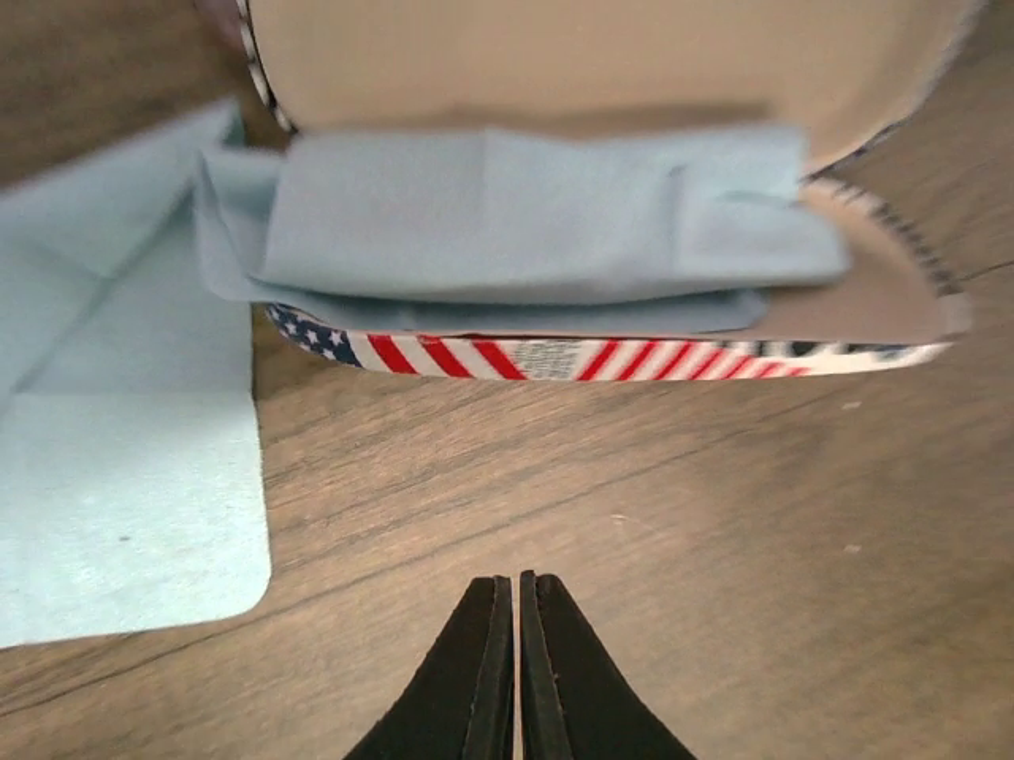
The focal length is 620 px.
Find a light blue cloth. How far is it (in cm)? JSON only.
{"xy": [135, 523], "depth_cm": 15.0}
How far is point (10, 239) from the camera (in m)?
0.135
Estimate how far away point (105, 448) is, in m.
0.146
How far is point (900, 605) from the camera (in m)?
0.214
